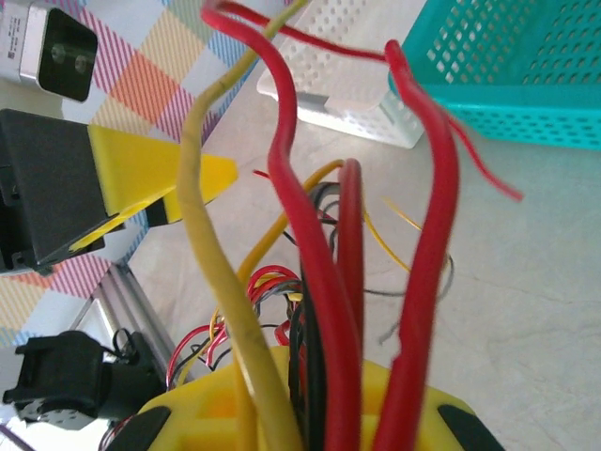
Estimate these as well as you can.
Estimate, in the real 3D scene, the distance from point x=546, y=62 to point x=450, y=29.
My estimate is 9.8 cm.

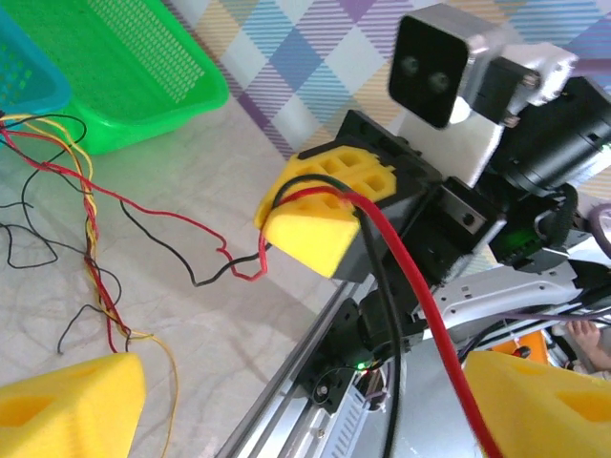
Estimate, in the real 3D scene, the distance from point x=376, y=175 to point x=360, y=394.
My estimate is 46.9 cm.

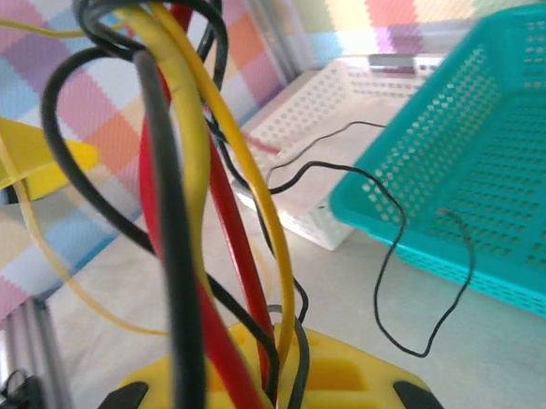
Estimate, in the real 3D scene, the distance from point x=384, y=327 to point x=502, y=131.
My estimate is 28.4 cm.

